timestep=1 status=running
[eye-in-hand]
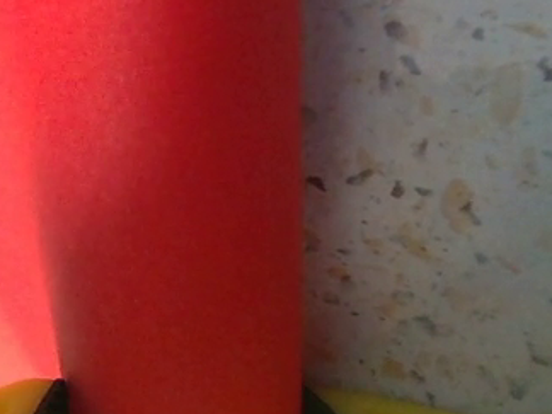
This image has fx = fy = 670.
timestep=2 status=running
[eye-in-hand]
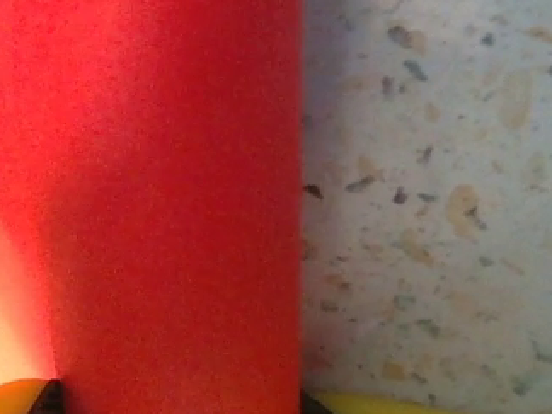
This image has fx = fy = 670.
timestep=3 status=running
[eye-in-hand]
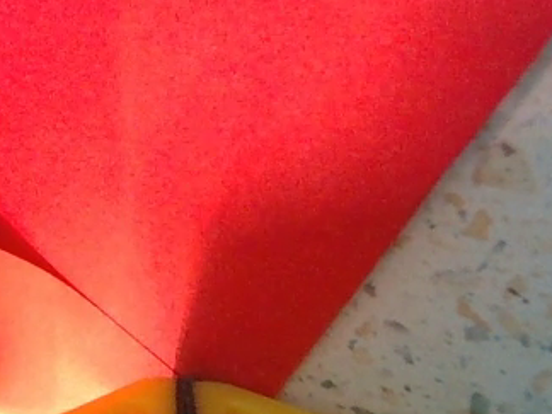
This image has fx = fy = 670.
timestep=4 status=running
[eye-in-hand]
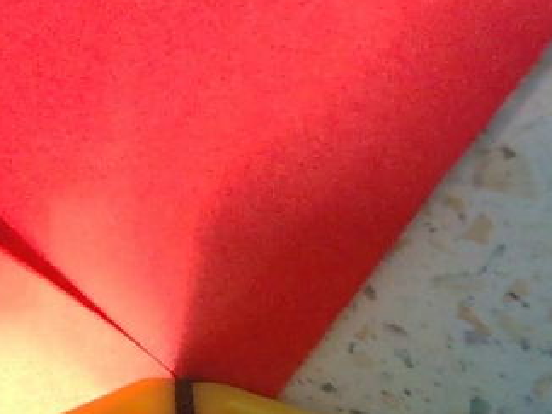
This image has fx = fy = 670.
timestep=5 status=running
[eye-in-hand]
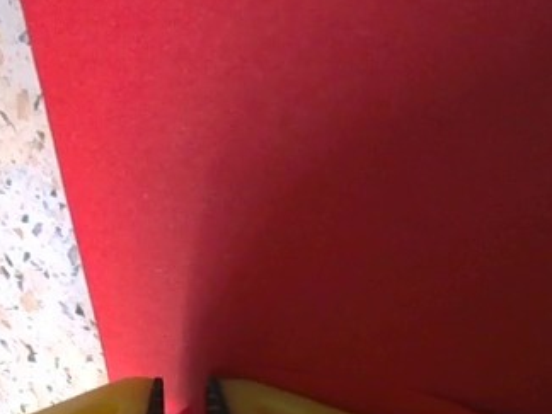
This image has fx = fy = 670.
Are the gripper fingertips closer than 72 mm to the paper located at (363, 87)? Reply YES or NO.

YES.

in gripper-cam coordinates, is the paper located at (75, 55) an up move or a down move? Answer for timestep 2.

Up.

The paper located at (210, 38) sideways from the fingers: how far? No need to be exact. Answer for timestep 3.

Right: 2 mm.

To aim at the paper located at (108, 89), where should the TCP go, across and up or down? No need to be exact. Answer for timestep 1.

Left: 8 mm / up: 51 mm.

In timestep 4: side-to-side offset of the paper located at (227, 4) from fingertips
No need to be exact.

Right: 4 mm.

